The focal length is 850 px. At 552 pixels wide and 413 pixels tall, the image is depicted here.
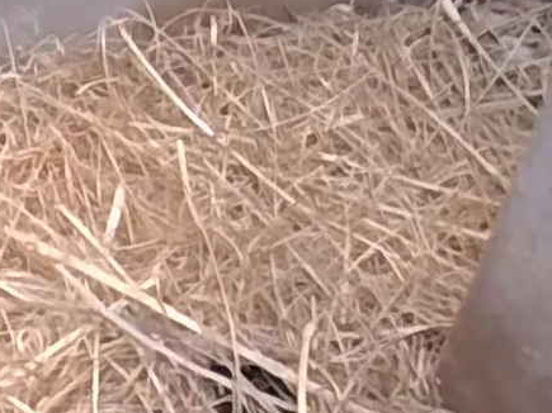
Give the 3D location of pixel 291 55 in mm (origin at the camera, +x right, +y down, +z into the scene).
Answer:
(20, -202, 1128)

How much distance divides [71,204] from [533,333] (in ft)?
1.622

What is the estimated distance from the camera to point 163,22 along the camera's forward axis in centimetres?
106.9

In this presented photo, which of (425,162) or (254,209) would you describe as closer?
(254,209)

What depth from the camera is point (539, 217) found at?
2.062ft

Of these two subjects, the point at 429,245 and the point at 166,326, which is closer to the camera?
the point at 166,326

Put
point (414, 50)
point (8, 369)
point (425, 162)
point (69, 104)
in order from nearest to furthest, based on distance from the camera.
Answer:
1. point (8, 369)
2. point (69, 104)
3. point (425, 162)
4. point (414, 50)

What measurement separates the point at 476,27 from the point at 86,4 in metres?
0.585

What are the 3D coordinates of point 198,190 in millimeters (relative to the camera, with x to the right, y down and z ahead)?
(-84, -17, 923)

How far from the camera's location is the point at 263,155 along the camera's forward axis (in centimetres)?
99.9

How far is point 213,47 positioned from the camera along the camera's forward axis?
1.082m

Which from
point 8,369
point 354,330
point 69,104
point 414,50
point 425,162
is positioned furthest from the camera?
point 414,50

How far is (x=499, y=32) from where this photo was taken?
4.194ft

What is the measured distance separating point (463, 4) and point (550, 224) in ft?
2.470

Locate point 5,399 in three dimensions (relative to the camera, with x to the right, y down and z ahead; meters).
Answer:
(-0.241, 0.173, 0.750)

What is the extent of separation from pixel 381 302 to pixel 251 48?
1.299 feet

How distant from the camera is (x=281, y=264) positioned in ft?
3.018

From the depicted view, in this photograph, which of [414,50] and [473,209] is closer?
[473,209]

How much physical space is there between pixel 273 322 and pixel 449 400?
0.626 ft

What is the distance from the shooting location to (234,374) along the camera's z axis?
2.488 ft

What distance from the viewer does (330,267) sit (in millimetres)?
921

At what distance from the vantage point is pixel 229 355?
2.507 ft

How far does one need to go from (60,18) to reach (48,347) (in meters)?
0.411
